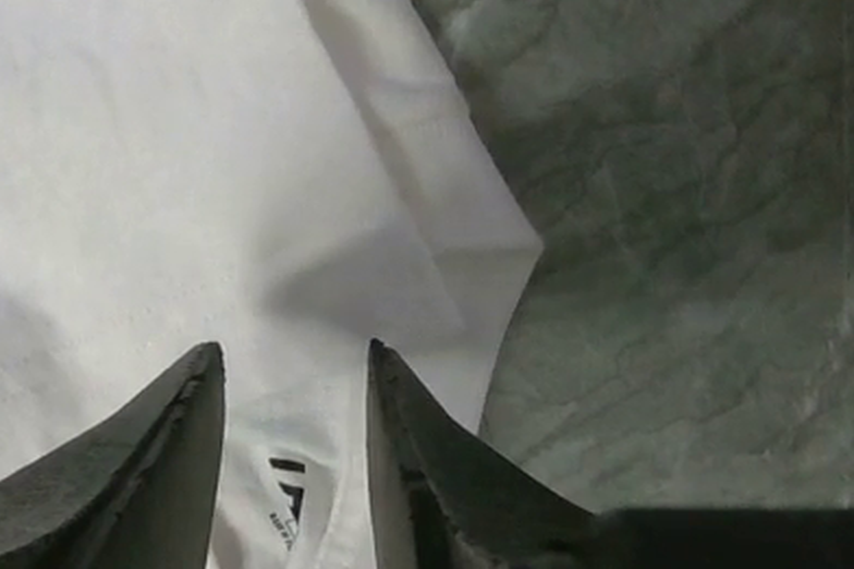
From the fingertips, how far forward (along the gripper axis) is the white cloth at pixel (27, 73) (cm)? A rough figure will do. Number only.

5

What's the lateral misalignment of the white cloth at pixel (27, 73) relative to the jaws (cm)? A rough figure will do. Number only. Positive means right.

-5

